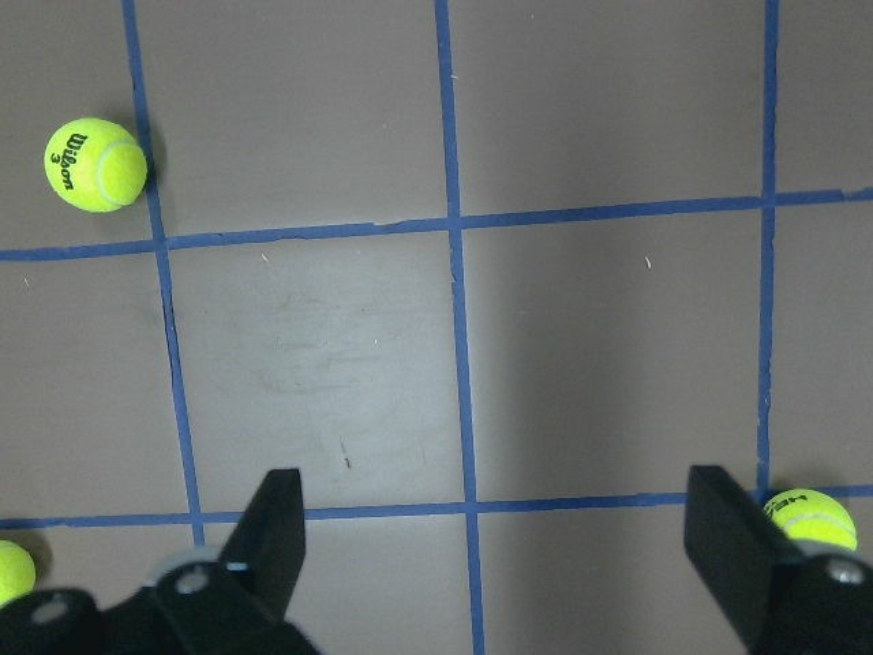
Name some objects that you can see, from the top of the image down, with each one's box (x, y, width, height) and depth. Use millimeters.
yellow tennis ball: [44, 117, 103, 95], 453 mm
yellow tennis ball: [764, 489, 94, 61], 466 mm
yellow tennis ball: [0, 540, 35, 67], 534 mm

